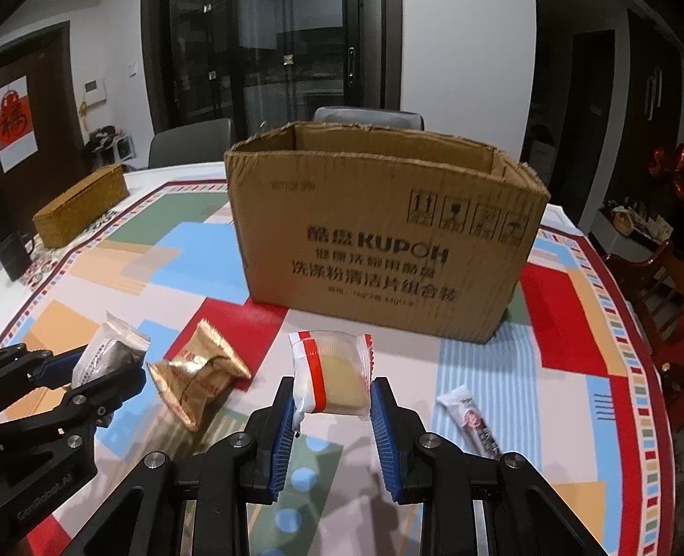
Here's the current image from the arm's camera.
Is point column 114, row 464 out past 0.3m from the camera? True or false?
false
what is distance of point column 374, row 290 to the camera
Looking through the camera, point column 374, row 290 is about 0.232m away.
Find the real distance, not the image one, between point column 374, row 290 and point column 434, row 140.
The direct distance between point column 374, row 290 and point column 434, row 140 works out to 0.177m.
